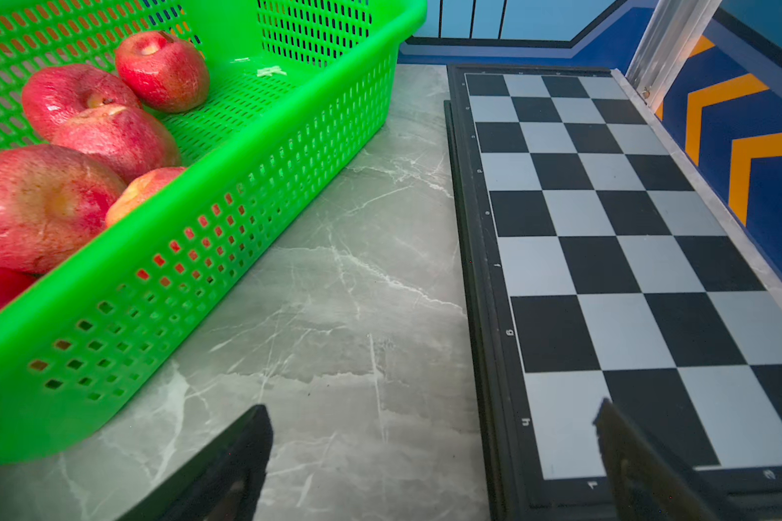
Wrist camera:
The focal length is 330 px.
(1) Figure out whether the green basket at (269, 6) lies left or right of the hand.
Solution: Left, no doubt.
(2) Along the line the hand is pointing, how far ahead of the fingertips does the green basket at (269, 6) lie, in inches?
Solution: 12.6 in.
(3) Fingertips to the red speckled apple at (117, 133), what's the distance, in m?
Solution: I'd put it at 0.241 m.
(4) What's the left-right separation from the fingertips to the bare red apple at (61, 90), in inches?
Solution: Should be 9.8 in left.
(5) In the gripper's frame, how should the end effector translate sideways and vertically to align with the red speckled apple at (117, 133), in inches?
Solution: It's 7.5 in left and 1.9 in up.
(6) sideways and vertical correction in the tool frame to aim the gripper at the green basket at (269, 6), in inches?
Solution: It's 6.5 in left and 5.0 in up in the gripper's frame.
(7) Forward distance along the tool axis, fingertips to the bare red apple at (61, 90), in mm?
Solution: 171 mm from the fingertips.
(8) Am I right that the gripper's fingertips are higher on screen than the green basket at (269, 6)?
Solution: No.
